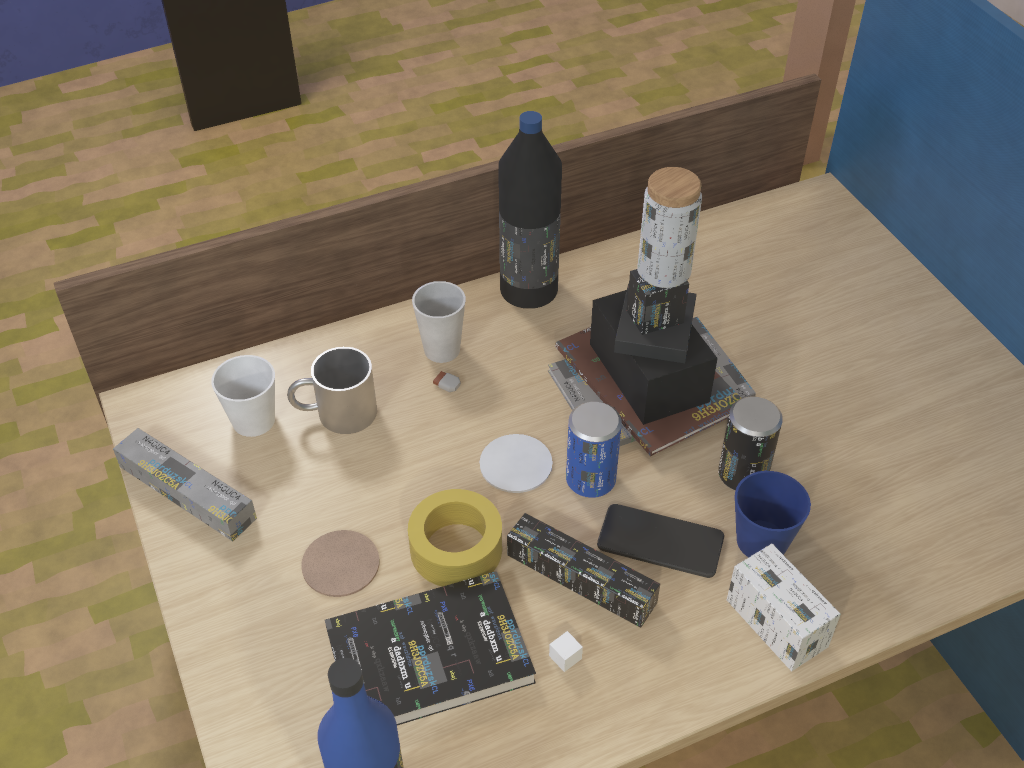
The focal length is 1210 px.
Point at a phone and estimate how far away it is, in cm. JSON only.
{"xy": [661, 540], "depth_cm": 151.6}
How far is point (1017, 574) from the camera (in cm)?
149.0
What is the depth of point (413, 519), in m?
1.490
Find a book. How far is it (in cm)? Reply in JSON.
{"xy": [436, 648], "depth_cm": 139.7}
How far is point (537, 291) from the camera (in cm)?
178.5
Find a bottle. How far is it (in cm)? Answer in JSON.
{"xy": [529, 216], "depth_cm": 167.8}
